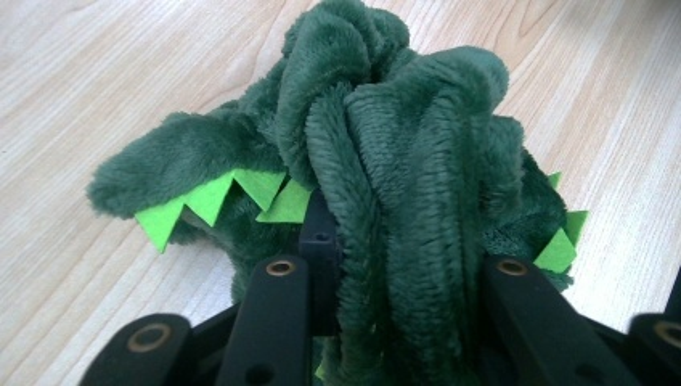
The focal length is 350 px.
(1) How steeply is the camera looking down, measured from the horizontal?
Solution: approx. 76 degrees
